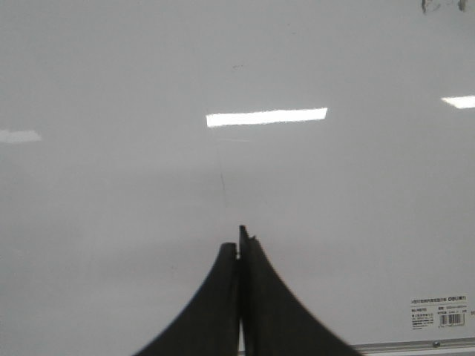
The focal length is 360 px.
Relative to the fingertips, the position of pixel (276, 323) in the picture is lower.
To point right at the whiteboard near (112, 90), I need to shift 4 inches left and 1 inch up.
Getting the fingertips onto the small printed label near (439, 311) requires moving 7 inches right, 6 inches down and 6 inches forward.
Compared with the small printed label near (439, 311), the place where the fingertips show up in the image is higher.
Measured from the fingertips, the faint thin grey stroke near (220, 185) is 8 inches away.
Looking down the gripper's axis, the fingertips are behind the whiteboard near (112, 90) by 8 inches.
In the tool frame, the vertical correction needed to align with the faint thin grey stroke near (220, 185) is 2 inches down.
